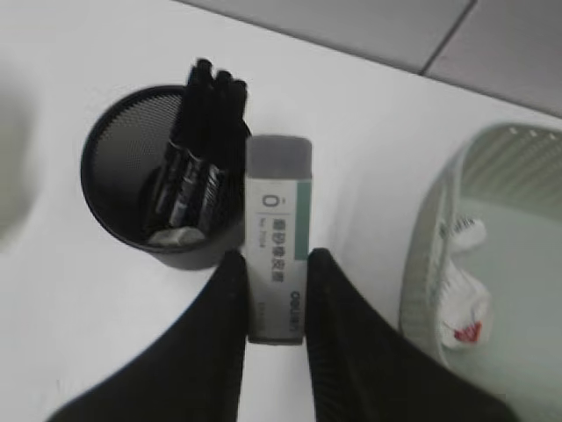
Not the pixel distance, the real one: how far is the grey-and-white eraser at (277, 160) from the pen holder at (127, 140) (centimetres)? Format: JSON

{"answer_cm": 16.4}

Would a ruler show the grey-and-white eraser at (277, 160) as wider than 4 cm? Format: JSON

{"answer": false}

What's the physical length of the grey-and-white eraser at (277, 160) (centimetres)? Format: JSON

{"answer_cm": 5.4}

